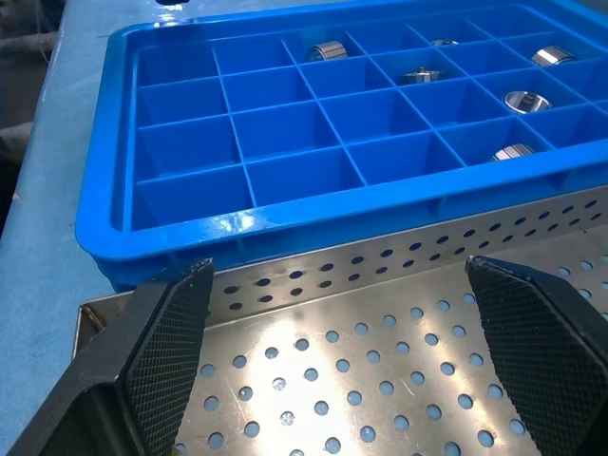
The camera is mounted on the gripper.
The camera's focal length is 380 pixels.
### How far from the camera would you say the steel tray at (380, 380) is?
about 16.7 centimetres

### Find the depth of point (359, 118).
about 25.9 centimetres

### Is the gap between the camera and point (547, 51) smaller than 15 centimetres? (yes/no)
no

### Check whether the distance from the camera to point (551, 218) is below 40 centimetres. (yes/no)
yes

### Which is at a greater distance from the camera, point (199, 152) or point (247, 382)?
point (199, 152)

### Out of point (302, 345) and point (275, 15), which is closer in?
point (302, 345)

